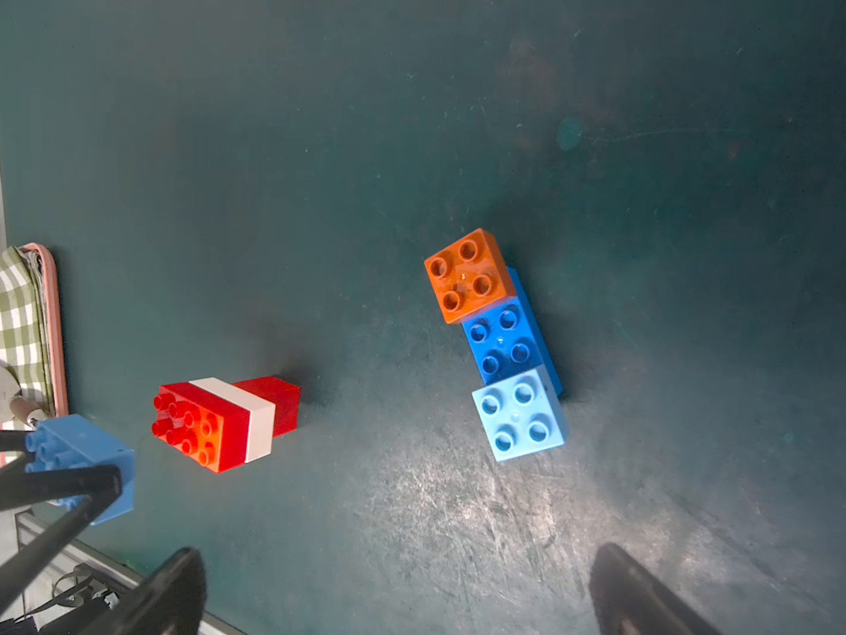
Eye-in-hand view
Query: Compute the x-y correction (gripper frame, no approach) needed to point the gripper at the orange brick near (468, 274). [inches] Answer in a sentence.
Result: To line the gripper up with the orange brick near (468, 274) in its own frame, it should move 1.5 inches right and 1.4 inches up.
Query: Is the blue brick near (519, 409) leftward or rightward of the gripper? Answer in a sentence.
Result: To line up with the blue brick near (519, 409), the gripper must shift right.
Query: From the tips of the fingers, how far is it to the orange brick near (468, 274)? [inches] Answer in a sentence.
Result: The distance separating the orange brick near (468, 274) from the fingertips is 5.1 inches.
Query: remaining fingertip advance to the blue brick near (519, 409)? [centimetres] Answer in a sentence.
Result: The remaining forward travel before the fingers are even with the blue brick near (519, 409) is 8.5 centimetres.
